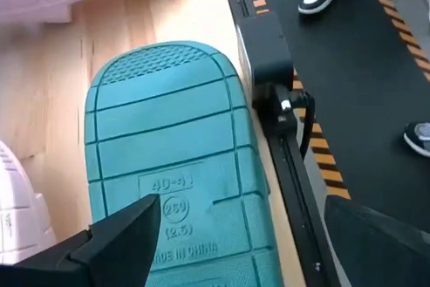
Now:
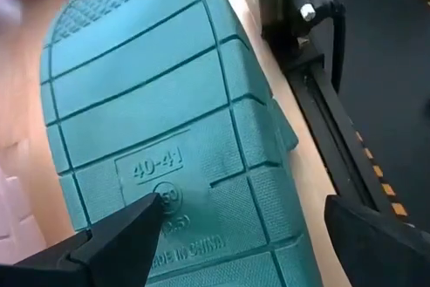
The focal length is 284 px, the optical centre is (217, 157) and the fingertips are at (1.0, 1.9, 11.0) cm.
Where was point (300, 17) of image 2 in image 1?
[280, 107]
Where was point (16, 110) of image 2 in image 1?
[34, 125]
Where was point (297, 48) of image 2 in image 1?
[277, 122]
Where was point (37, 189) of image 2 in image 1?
[51, 201]
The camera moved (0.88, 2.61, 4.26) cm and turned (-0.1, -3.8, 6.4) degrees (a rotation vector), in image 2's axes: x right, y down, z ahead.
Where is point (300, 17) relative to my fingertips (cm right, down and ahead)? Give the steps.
Same point in image 1: (280, 107)
Lens distortion: small
Corrected for the turn = (280, 107) rotated by (0.1, 3.8, -6.4) degrees = (294, 98)
Shift in y = 98 − 17 = 81 px
Pixels from centre = 98 − 157 = -59 px
Depth = (focal length × move down − pixels from centre × move ahead) / shift = (284 × 2.61 − (-59) × 4.26) / 81 = (741.24 − (-251.34)) / 81 = 992.58 / 81 = 12.3 cm
Right of the camera = (x − centre x) × depth / focal length = (300 − 217) × 12.3 / 284 = 3.6 cm
Down from the camera = (y − centre y) × depth / focal length = (17 − 157) × 12.3 / 284 = -6.1 cm
From the fingertips = (right, down, depth) − fingertips = (3.6, -6.1, 12.3) − (1.0, 1.9, 11.0) = (2.6, -8.0, 1.3) cm
Between the fingers? no
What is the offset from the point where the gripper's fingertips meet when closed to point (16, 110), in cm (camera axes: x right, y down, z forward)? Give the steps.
Same point in image 1: (34, 125)
Lens distortion: small
Corrected for the turn = (34, 125) rotated by (0.1, 3.8, -6.4) degrees = (57, 145)
Shift in x = 57 − 16 = 41 px
Pixels from centre = 57 − 217 = -160 px
Depth = (focal length × move right − pixels from centre × move ahead) / shift = (284 × 0.88 − (-160) × 4.26) / 41 = (249.92 − (-681.6)) / 41 = 931.52 / 41 = 22.7 cm
Right of the camera ≈ -16.4 cm
Down from the camera ≈ -3.8 cm
From the fingertips = (right, down, depth) − fingertips = (-16.4, -3.8, 22.7) − (1.0, 1.9, 11.0) = (-17.4, -5.7, 11.7) cm
Between the fingers? no
